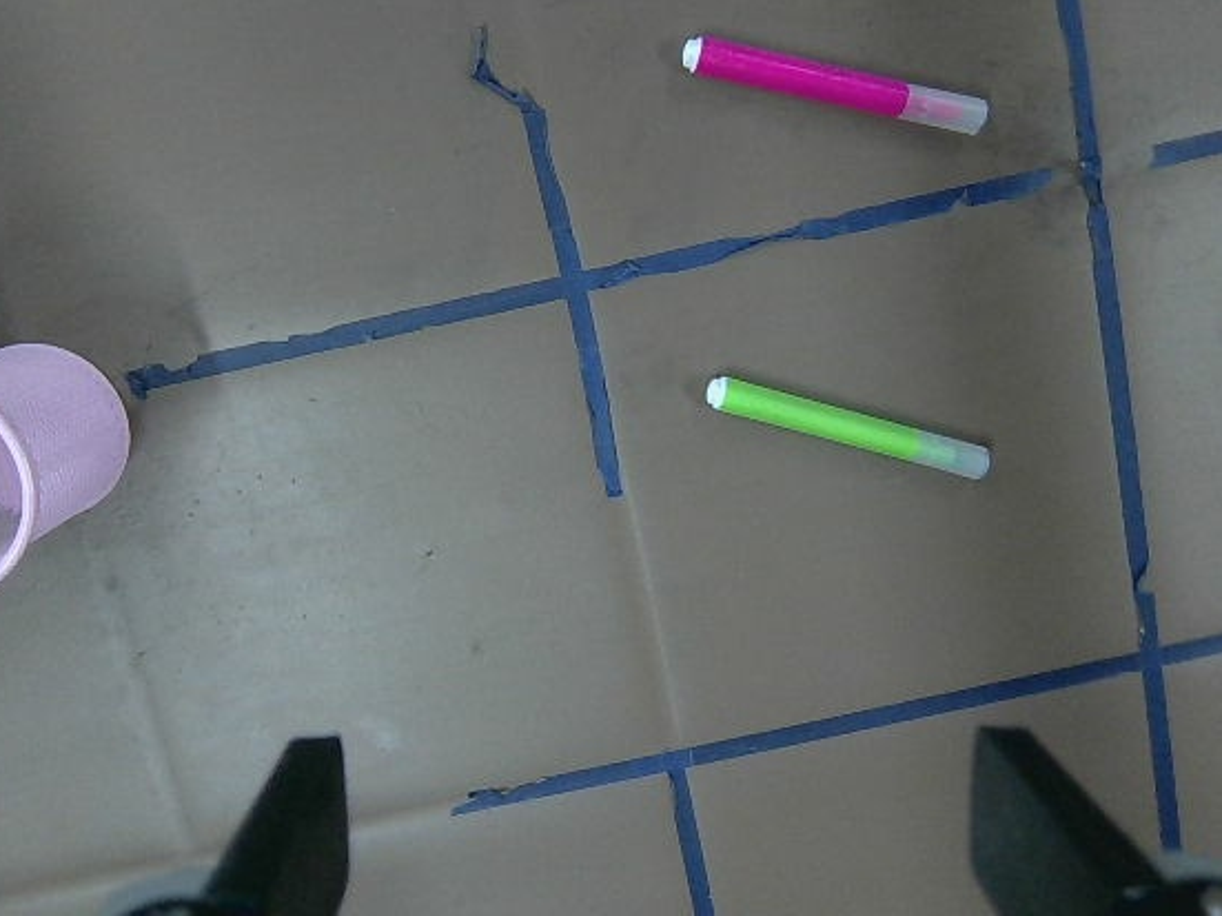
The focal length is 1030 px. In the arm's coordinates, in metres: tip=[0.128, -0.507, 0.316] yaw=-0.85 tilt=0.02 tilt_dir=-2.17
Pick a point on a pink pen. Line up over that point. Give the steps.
Pink pen: at (713, 56)
Spot straight below the gripper: (601, 435)
Offset right in the image ≈ 0.050 m
Offset up in the image ≈ 0.166 m
Image right, in the arm's axes = (cos(yaw), sin(yaw)) = (cos(-0.85), sin(-0.85)) = (0.660, -0.751)
Image up, in the arm's axes = (-sin(yaw), cos(yaw)) = (0.751, 0.660)
Move = offset right · image right + offset up · image up = 0.050 · (0.660, -0.751) + 0.166 · (0.751, 0.660) = (0.158, 0.072) m
New position = tip + move = (0.128, -0.507) + (0.158, 0.072) = (0.286, -0.435) m
Distance to move = √(0.158² + 0.072²) = 0.174 m
Lined up to begin with (within 0.02 m)? 0.174 ≥ 0.02, so no
